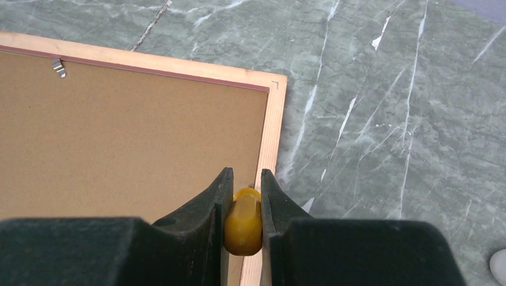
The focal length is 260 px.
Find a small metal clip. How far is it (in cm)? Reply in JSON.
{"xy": [58, 68], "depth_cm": 24.4}
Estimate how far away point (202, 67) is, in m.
0.24
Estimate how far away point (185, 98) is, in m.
0.24
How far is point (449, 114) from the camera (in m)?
0.26
